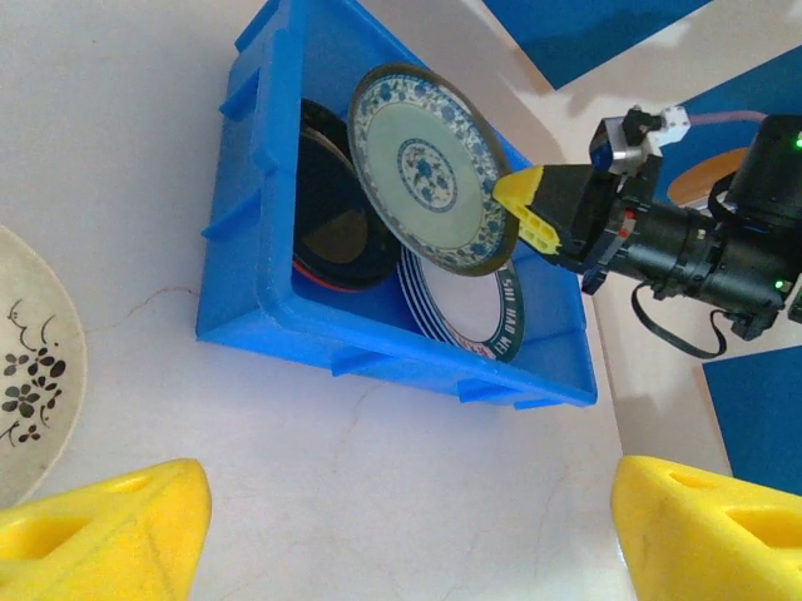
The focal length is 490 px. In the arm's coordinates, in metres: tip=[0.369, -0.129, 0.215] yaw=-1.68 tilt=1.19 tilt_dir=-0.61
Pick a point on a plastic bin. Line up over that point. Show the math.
Plastic bin: at (246, 234)
Spot straight below the gripper: (57, 531)
Offset right in the picture ≈ 0.028 m
Offset up in the picture ≈ 0.139 m
Picture right, in the arm's axes = (cos(yaw), sin(yaw)) = (cos(-1.68), sin(-1.68)) = (-0.109, -0.994)
Picture up, in the arm's axes = (-sin(yaw), cos(yaw)) = (0.994, -0.109)
Move = offset right × picture right + offset up × picture up = 0.028 × (-0.109, -0.994) + 0.139 × (0.994, -0.109) = (0.135, -0.043) m
Target = tip + move = (0.369, -0.129) + (0.135, -0.043) = (0.504, -0.172) m
Length of the move = √(0.135² + (-0.043)²) = 0.142 m
Already lined up (within 0.02 m)? 0.142 ≥ 0.02, so no
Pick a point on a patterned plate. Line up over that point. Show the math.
Patterned plate: at (430, 159)
Spot straight below the gripper: (57, 531)
Offset right in the picture ≈ 0.128 m
Offset up in the picture ≈ 0.235 m
Picture right, in the arm's axes = (cos(yaw), sin(yaw)) = (cos(-1.68), sin(-1.68)) = (-0.109, -0.994)
Picture up, in the arm's axes = (-sin(yaw), cos(yaw)) = (0.994, -0.109)
Move = offset right × picture right + offset up × picture up = 0.128 × (-0.109, -0.994) + 0.235 × (0.994, -0.109) = (0.220, -0.153) m
Target = tip + move = (0.369, -0.129) + (0.220, -0.153) = (0.589, -0.282) m
Length of the move = √(0.220² + (-0.153)²) = 0.268 m
Already lined up (within 0.02 m)? 0.268 ≥ 0.02, so no
